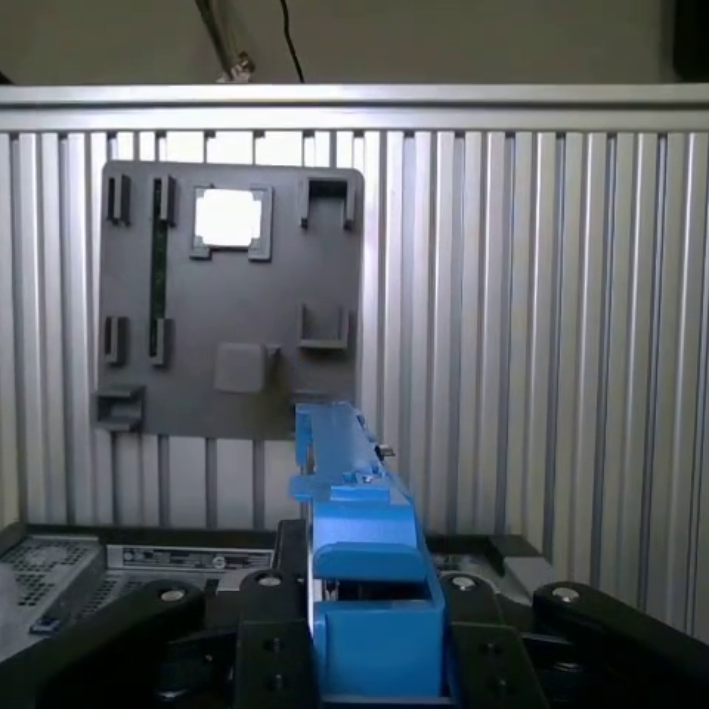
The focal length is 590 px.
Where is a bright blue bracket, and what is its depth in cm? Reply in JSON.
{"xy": [378, 649], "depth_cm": 9.6}
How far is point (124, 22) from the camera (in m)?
1.260
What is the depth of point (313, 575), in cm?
10.6
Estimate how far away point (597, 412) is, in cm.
46.7
